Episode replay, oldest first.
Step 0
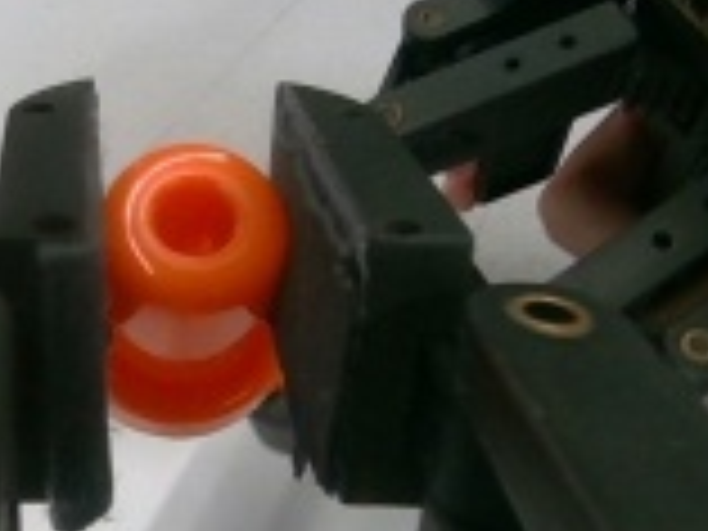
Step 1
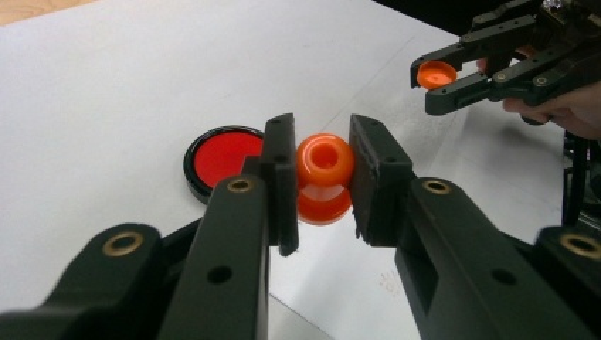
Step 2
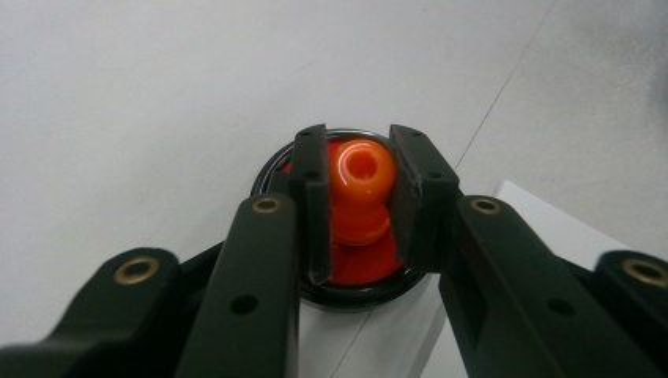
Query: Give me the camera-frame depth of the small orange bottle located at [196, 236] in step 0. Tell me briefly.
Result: Maybe 10 cm.
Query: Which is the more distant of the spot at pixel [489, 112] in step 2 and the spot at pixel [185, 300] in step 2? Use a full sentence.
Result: The spot at pixel [489, 112] in step 2 is the farther one.
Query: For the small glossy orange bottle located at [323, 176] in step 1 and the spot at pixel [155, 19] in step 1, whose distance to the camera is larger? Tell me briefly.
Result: It would be the spot at pixel [155, 19] in step 1.
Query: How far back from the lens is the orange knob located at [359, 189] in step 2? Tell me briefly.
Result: 10 cm.
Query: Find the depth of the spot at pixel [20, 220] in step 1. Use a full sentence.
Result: The spot at pixel [20, 220] in step 1 sits about 17 cm away.
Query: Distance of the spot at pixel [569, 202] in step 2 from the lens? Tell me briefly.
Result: Maybe 14 cm.
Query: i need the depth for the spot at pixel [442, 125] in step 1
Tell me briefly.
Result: 30 cm, roughly.
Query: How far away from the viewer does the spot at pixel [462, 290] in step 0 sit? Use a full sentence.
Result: The camera is 9 cm from the spot at pixel [462, 290] in step 0.
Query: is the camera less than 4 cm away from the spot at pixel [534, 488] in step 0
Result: No
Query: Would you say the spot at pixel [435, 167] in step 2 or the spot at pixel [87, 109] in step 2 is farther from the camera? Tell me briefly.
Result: the spot at pixel [87, 109] in step 2
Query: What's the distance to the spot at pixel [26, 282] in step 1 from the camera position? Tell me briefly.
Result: Close to 15 cm.
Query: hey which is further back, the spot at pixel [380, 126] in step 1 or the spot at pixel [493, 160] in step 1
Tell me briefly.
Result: the spot at pixel [493, 160] in step 1
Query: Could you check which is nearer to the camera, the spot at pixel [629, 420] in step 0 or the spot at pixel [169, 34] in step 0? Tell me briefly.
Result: The spot at pixel [629, 420] in step 0, I think.
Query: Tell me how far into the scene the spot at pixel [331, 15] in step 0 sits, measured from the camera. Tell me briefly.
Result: Depth: 36 cm.
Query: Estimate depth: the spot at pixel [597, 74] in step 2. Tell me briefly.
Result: 18 cm or so.
